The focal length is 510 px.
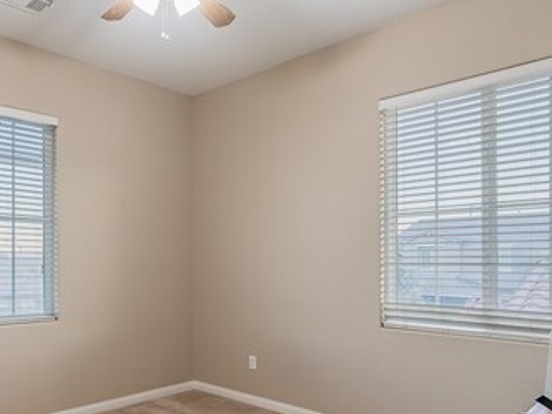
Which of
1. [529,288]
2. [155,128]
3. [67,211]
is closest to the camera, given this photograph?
[529,288]

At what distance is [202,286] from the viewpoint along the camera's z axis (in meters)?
4.61

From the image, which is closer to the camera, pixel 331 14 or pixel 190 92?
pixel 331 14

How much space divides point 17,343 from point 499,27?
11.8 ft

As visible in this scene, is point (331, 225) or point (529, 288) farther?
point (331, 225)

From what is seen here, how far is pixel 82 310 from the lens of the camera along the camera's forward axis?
369 centimetres

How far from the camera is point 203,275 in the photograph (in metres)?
4.60

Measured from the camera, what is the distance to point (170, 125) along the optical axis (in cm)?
463

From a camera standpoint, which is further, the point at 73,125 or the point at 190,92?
the point at 190,92

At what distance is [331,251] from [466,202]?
930 millimetres

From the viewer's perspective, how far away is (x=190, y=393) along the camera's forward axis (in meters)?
4.41

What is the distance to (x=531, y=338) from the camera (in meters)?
3.03

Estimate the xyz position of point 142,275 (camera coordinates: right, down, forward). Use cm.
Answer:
(-116, 59, 421)

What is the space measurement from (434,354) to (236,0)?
97.1 inches

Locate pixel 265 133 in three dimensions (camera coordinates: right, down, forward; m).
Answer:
(-0.12, -0.59, 4.29)

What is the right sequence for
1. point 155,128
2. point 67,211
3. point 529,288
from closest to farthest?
point 529,288 → point 67,211 → point 155,128

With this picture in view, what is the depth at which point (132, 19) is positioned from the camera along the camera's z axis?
3277 mm

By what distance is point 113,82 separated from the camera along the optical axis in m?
4.13

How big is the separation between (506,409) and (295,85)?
2.61 m

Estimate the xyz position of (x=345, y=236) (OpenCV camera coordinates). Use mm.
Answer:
(461, 226, 3765)

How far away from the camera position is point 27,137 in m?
3.49

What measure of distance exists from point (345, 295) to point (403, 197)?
30.5 inches

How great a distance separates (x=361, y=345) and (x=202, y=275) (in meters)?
1.65
